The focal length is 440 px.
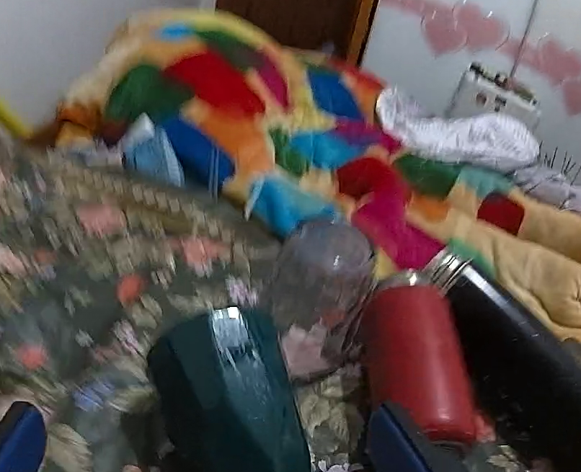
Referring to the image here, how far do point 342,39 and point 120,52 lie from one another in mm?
1955

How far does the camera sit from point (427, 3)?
171.3cm

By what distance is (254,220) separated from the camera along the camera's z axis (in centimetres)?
51.4

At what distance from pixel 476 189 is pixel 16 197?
69.5cm

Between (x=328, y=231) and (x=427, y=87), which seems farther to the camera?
(x=427, y=87)

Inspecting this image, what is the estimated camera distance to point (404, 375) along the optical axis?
0.721 feet

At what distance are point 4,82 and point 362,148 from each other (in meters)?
1.108

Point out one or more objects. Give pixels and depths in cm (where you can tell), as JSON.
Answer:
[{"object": "dark teal faceted cup", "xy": [232, 408], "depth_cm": 17.3}, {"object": "clear glass", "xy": [323, 284]}, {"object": "black flask", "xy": [532, 379], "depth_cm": 25.1}, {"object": "red bottle", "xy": [421, 356], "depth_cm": 22.5}]

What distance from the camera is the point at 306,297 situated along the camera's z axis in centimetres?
24.4

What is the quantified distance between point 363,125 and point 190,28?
0.370 m

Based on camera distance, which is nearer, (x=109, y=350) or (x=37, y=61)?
(x=109, y=350)

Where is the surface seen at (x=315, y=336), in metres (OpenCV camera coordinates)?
(0.015, 0.058, 0.252)

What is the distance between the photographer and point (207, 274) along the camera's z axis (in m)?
0.316

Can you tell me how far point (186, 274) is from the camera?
0.309 m

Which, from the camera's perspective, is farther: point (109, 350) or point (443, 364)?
point (109, 350)

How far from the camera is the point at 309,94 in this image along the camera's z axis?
34.00 inches

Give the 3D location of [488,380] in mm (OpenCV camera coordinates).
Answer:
(145, 96, 283)

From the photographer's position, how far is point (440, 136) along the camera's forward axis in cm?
88.1
